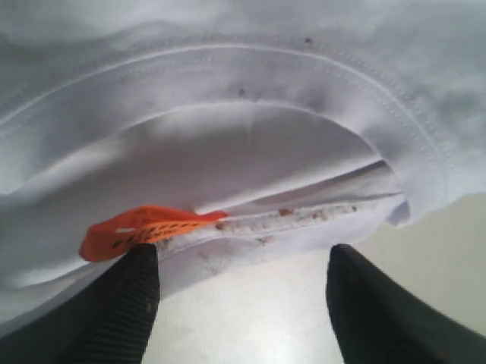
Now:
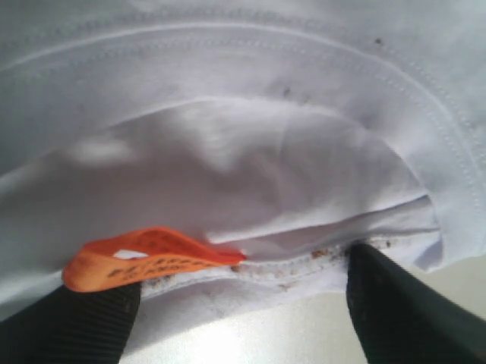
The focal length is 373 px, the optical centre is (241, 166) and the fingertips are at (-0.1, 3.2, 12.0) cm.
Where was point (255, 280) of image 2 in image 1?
[237, 235]
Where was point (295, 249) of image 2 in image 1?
[266, 206]
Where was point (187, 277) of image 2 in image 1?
[182, 241]
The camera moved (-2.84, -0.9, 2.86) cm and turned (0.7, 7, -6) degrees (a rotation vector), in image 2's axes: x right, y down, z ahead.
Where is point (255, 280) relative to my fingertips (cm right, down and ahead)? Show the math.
Match in image 1: (237, 235)
Lens distortion: small
Without the rotation = (237, 235) rotated by (-0.7, -7, 6) degrees = (184, 237)
Disparity in x = 184 − 255 = -71 px
Pixels from centre = 184 − 241 = -57 px
Depth = (focal length × move right − pixels from centre × move ahead) ÷ disparity = (373 × (-2.84) − (-57) × 2.86) ÷ (-71) = (-1059.32 − (-163.02)) ÷ (-71) = -896.3 ÷ (-71) = 12.6 cm
Right of the camera = (x − centre x) × depth ÷ focal length = (255 − 241) × 12.6 ÷ 373 = 0.5 cm
Down from the camera = (y − centre y) × depth ÷ focal length = (280 − 166) × 12.6 ÷ 373 = 3.9 cm
Offset = (right, down, depth) − fingertips = (0.5, 3.9, 12.6) − (-0.1, 3.2, 12.0) = (0.6, 0.7, 0.6) cm
Between the fingers? yes
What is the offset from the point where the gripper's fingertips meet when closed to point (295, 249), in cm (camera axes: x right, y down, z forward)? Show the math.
Match in image 1: (266, 206)
Lens distortion: small
Without the rotation = (266, 206) rotated by (-0.7, -7, 6) degrees = (216, 211)
Disparity in x = 216 − 295 = -79 px
Pixels from centre = 216 − 241 = -25 px
Depth = (focal length × move right − pixels from centre × move ahead) ÷ disparity = (373 × (-2.84) − (-25) × 2.86) ÷ (-79) = (-1059.32 − (-71.5)) ÷ (-79) = -987.82 ÷ (-79) = 12.5 cm
Right of the camera = (x − centre x) × depth ÷ focal length = (295 − 241) × 12.5 ÷ 373 = 1.8 cm
Down from the camera = (y − centre y) × depth ÷ focal length = (249 − 166) × 12.5 ÷ 373 = 2.8 cm
Offset = (right, down, depth) − fingertips = (1.8, 2.8, 12.5) − (-0.1, 3.2, 12.0) = (1.9, -0.4, 0.5) cm
Between the fingers? maybe
